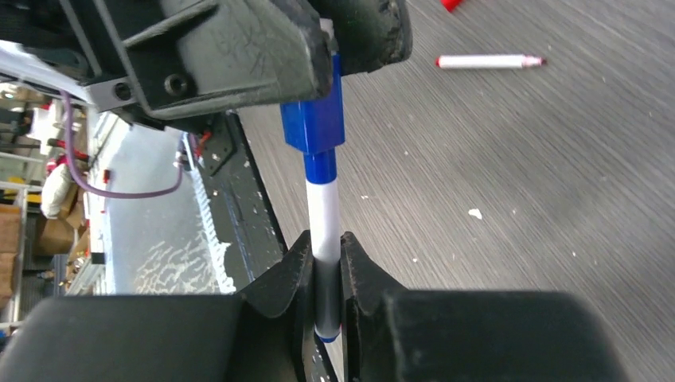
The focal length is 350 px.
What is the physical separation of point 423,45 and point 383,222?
16.7cm

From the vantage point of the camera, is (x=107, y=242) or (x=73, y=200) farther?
(x=73, y=200)

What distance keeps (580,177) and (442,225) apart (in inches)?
3.90

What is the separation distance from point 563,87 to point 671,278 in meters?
0.132

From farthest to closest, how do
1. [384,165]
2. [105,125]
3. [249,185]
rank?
[105,125]
[249,185]
[384,165]

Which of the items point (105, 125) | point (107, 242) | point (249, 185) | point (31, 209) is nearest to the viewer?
point (249, 185)

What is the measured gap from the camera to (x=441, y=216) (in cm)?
28.0

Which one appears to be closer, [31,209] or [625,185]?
[625,185]

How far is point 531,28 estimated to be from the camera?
256 millimetres

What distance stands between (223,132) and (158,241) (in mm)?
246

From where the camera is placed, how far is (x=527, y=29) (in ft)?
0.846

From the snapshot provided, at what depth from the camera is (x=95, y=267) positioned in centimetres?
75.0

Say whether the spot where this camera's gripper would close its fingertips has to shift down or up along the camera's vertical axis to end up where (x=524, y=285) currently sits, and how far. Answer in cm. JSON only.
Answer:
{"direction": "down", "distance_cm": 4.3}

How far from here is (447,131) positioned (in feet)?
0.941

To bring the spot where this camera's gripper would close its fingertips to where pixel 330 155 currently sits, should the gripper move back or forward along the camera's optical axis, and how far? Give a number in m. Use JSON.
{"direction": "back", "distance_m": 0.051}

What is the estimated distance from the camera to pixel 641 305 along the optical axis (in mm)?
194

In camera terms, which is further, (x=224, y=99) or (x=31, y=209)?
(x=31, y=209)

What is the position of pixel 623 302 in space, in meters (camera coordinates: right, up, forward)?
(0.170, -0.063, 0.199)

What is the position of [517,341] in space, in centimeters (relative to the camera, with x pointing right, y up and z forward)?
(1.7, -1.3, 3.1)

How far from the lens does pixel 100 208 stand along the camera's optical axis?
82.7 centimetres

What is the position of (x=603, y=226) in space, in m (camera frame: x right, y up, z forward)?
(0.167, -0.019, 0.210)

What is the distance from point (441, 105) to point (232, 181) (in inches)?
11.85

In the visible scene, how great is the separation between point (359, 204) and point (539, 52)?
7.44 inches

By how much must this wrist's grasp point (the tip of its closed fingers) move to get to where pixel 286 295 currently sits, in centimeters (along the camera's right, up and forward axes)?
(-0.8, -0.5, -7.0)

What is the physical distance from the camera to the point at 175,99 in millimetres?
104

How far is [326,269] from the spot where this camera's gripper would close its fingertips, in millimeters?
37

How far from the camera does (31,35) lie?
18.8 cm
